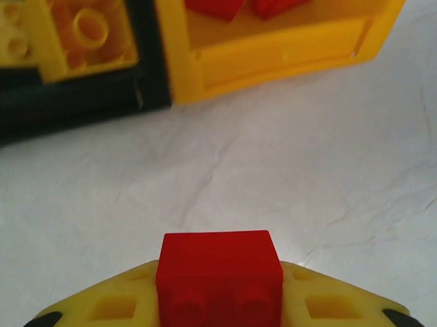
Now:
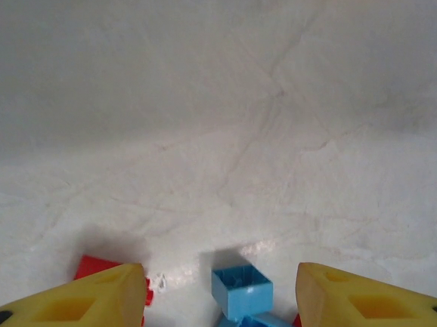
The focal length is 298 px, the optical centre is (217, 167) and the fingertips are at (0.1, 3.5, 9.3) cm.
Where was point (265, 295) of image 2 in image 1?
out of view
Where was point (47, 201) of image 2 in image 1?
out of view
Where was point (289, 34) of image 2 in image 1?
[197, 175]
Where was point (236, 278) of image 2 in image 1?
out of view
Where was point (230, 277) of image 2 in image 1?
out of view
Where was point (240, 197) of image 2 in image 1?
out of view
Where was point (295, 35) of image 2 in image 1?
[206, 174]
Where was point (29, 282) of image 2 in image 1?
out of view
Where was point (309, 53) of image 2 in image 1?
[228, 189]
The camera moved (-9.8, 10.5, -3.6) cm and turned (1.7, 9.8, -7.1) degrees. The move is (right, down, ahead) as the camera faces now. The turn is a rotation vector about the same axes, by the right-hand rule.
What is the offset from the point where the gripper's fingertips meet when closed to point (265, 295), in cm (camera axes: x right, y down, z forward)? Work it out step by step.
Same point in image 1: out of view, so can't triangulate
Estimated depth ≈ 19.1 cm
Right of the camera = (x − centre x) × depth / focal length = (265 − 217) × 19.1 / 298 = 3.1 cm
Down from the camera = (y − centre y) × depth / focal length = (295 − 167) × 19.1 / 298 = 8.2 cm
Offset = (right, down, depth) − fingertips = (3.1, 8.2, 19.1) − (0.1, 3.5, 9.3) = (3.0, 4.7, 9.8) cm
Between the fingers? no
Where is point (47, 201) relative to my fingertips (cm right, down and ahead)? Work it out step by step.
Same point in image 1: out of view, so can't triangulate
Estimated depth ≈ 17.3 cm
Right of the camera = (x − centre x) × depth / focal length = (47 − 217) × 17.3 / 298 = -9.9 cm
Down from the camera = (y − centre y) × depth / focal length = (201 − 167) × 17.3 / 298 = 2.0 cm
Offset = (right, down, depth) − fingertips = (-9.9, 2.0, 17.3) − (0.1, 3.5, 9.3) = (-10.0, -1.5, 8.0) cm
Between the fingers? no
